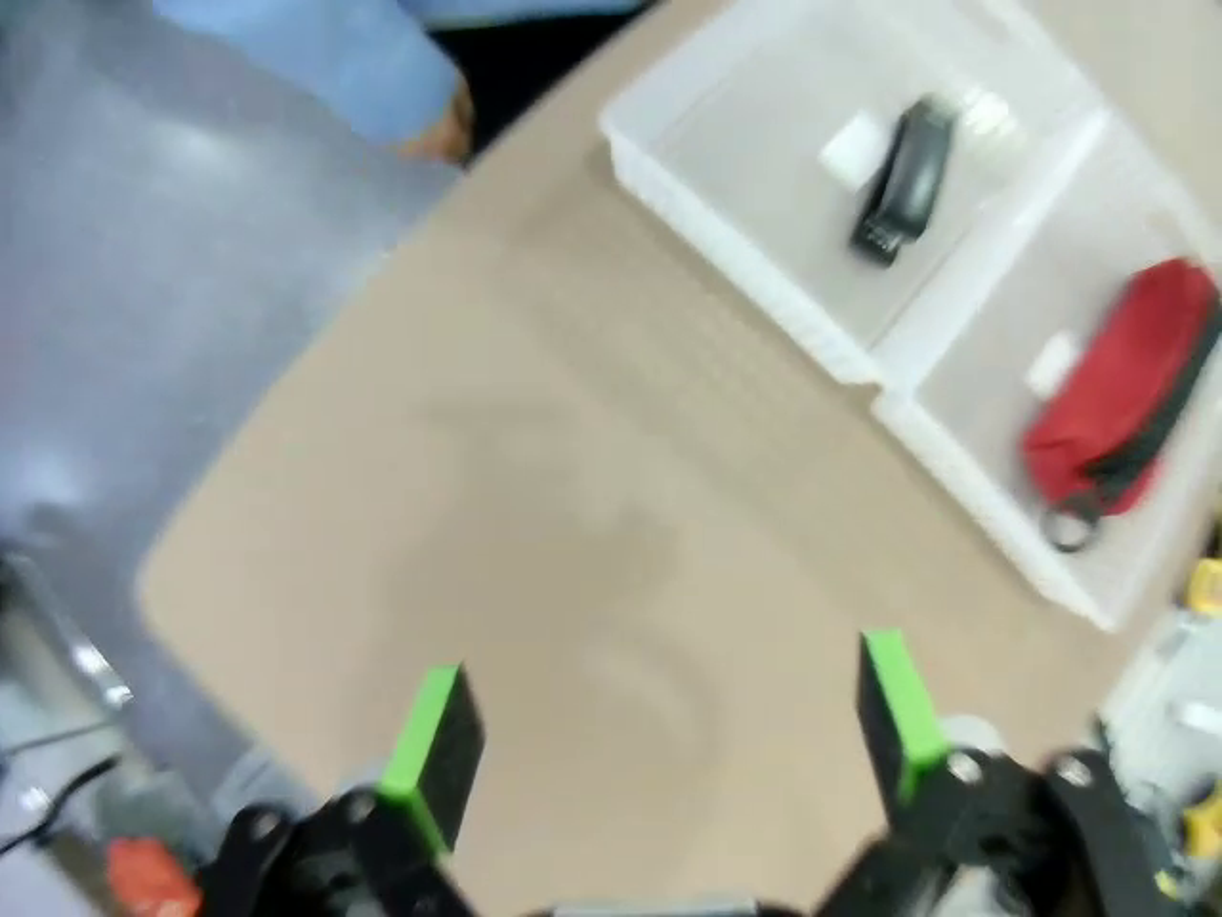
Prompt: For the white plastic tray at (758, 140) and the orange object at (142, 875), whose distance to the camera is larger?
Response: the orange object

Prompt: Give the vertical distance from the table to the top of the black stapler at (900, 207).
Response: 2.0 inches

